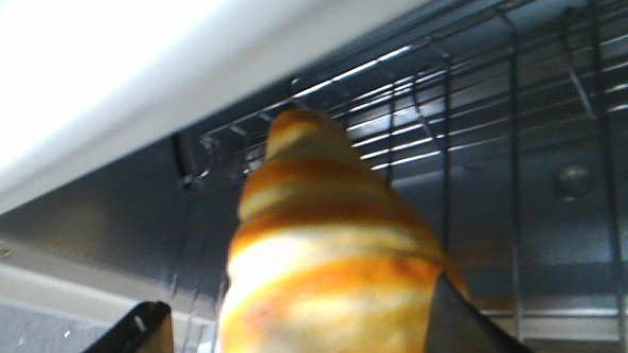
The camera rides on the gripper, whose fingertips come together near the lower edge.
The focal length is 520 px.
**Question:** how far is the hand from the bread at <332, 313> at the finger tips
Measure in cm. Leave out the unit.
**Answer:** 1.2

